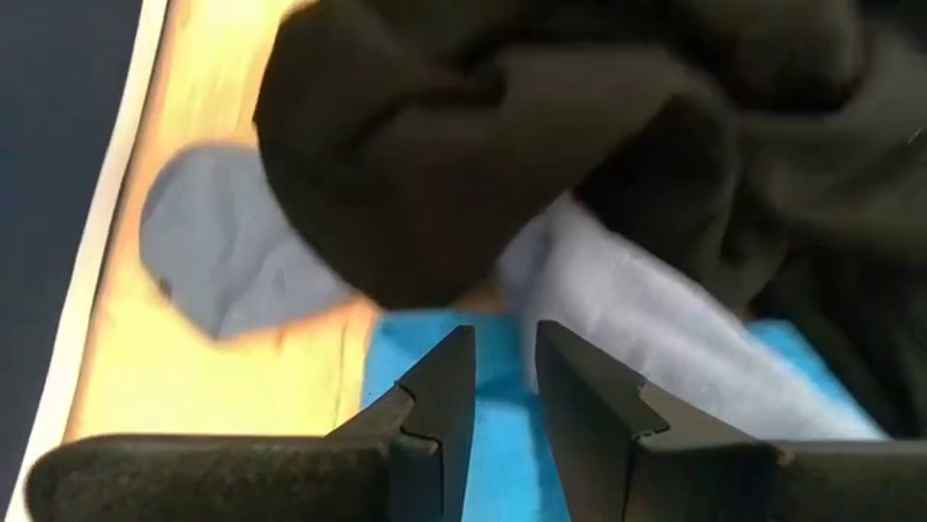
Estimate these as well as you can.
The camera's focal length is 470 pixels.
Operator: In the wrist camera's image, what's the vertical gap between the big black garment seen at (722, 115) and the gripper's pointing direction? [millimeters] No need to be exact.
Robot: 51 up
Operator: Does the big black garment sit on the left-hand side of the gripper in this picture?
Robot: no
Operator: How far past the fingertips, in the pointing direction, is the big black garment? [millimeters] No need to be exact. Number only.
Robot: 18
